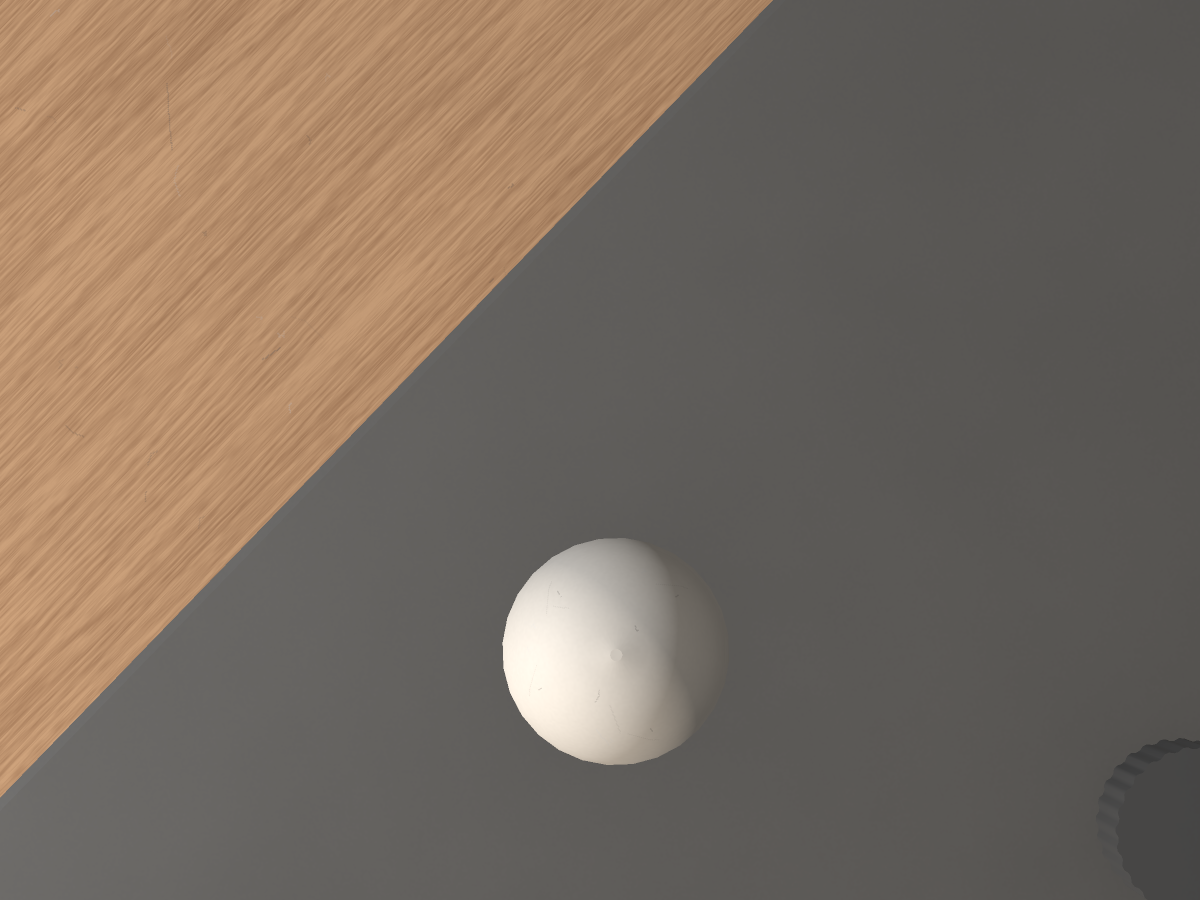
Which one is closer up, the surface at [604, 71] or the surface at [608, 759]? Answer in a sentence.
Of the surface at [604, 71] and the surface at [608, 759], the shallower in depth is the surface at [608, 759].
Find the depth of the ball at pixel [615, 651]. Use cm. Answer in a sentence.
The scene depth at the ball at pixel [615, 651] is 56.1 cm.
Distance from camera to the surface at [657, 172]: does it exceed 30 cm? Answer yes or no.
yes
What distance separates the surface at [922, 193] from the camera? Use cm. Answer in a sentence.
The camera is separated from the surface at [922, 193] by 60.6 cm.
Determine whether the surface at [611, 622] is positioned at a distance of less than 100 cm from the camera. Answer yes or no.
yes
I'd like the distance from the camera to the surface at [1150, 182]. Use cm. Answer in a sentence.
The range from the camera to the surface at [1150, 182] is 60.6 cm.
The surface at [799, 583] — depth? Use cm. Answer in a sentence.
Along the camera's viewing axis, the surface at [799, 583] is 60.4 cm out.
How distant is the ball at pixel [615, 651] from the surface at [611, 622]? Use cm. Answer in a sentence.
The distance from the surface at [611, 622] to the ball at pixel [615, 651] is 0.5 cm.
